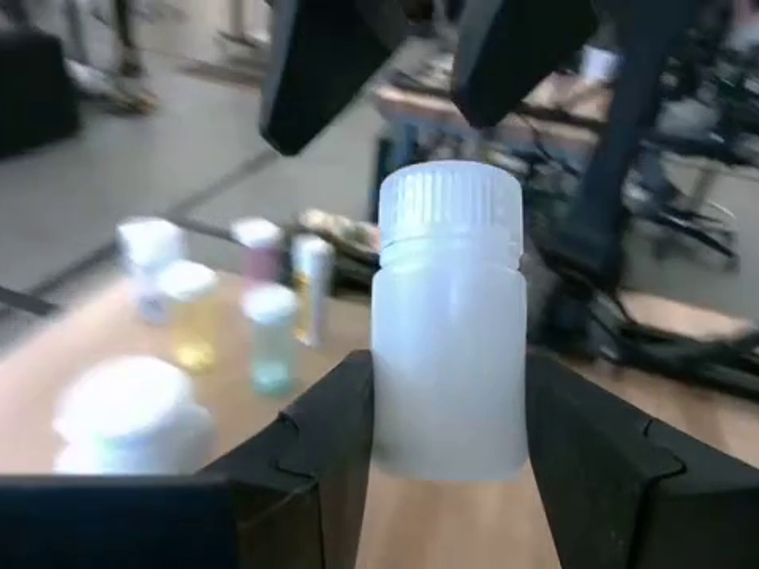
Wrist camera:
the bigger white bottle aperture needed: 3.1 cm
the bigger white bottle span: 6.1 cm
